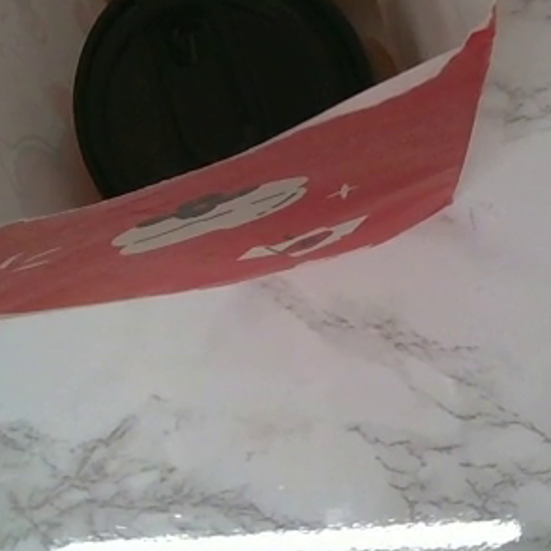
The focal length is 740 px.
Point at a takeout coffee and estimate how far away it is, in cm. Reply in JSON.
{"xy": [218, 70], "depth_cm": 20.4}
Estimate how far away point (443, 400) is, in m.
0.327
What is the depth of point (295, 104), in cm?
20.7
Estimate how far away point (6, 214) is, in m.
0.181
